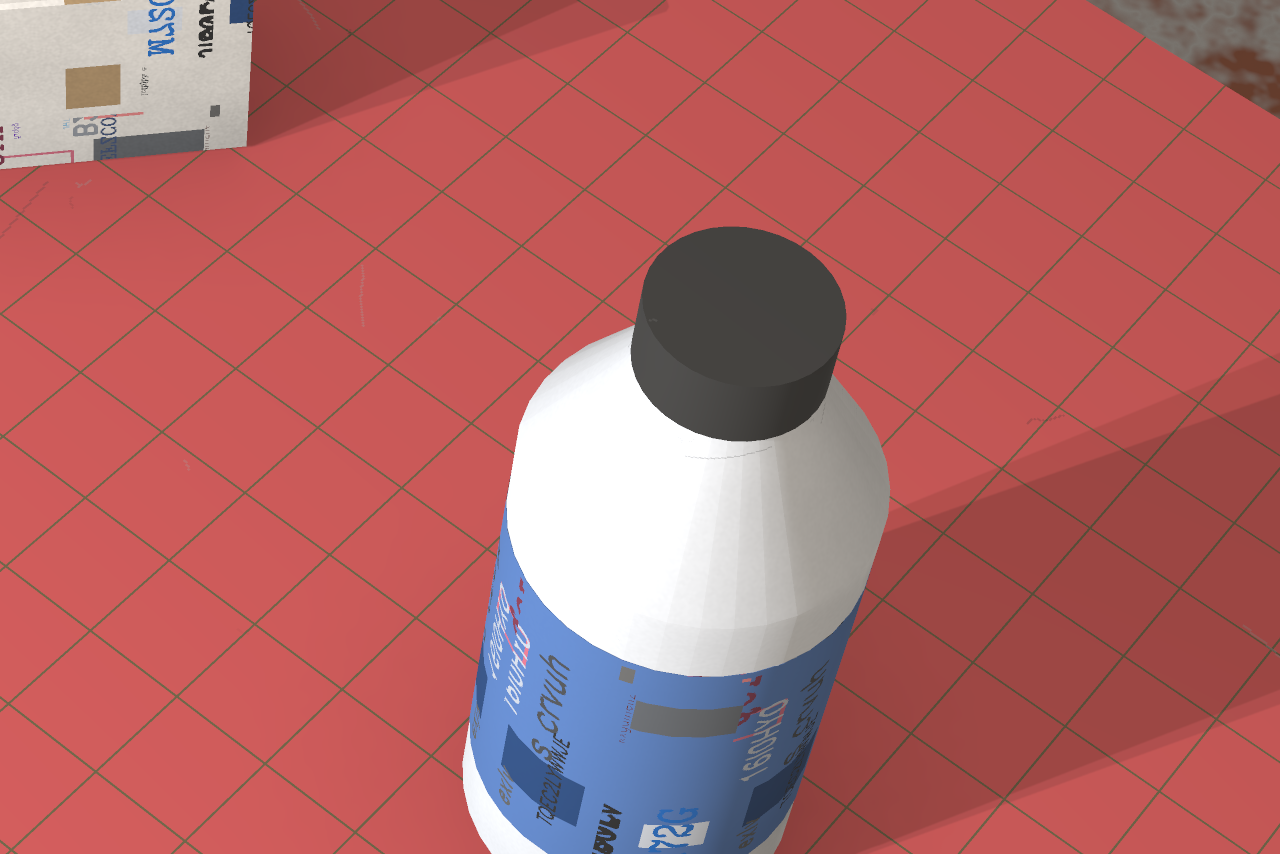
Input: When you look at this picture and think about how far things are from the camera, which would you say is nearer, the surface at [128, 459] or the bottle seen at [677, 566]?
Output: bottle seen at [677, 566]
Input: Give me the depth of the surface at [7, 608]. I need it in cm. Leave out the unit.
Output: 57.5
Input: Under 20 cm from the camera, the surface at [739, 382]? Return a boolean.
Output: False
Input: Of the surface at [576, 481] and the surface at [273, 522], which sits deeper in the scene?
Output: surface at [273, 522]
